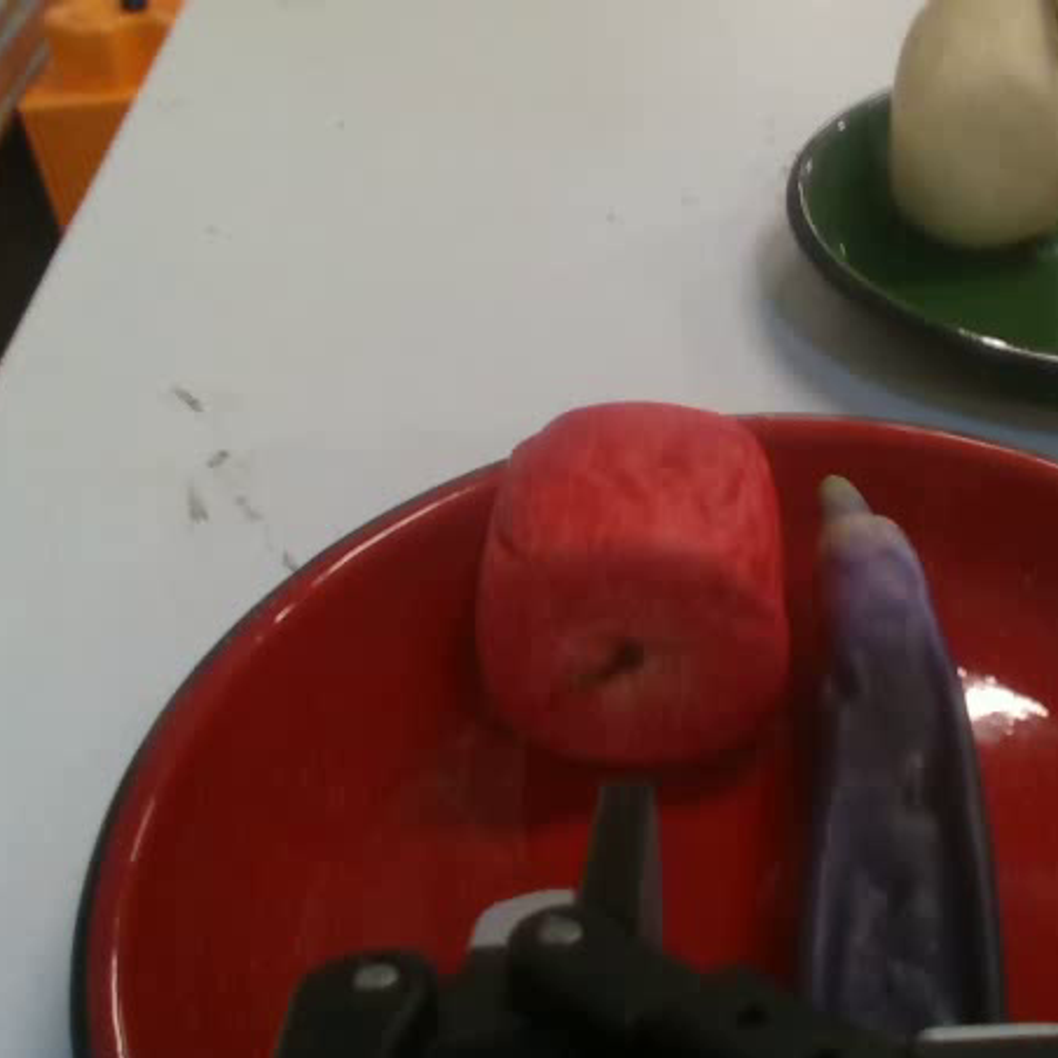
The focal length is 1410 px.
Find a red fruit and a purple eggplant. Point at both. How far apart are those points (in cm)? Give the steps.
Red fruit: at (630, 598), depth ≈ 27.2 cm
Purple eggplant: at (900, 911), depth ≈ 23.6 cm
Gap across the image ≈ 6.9 cm
Depth gap = 27.2 - 23.6 = 3.6 cm
Total distance = √(gap across the image² + depth gap²) = √(6.9² + 3.6²) = 7.8 cm
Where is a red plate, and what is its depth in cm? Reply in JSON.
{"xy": [321, 801], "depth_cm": 28.8}
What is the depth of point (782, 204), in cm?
51.5
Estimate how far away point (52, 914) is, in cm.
28.3
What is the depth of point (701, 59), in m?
0.623
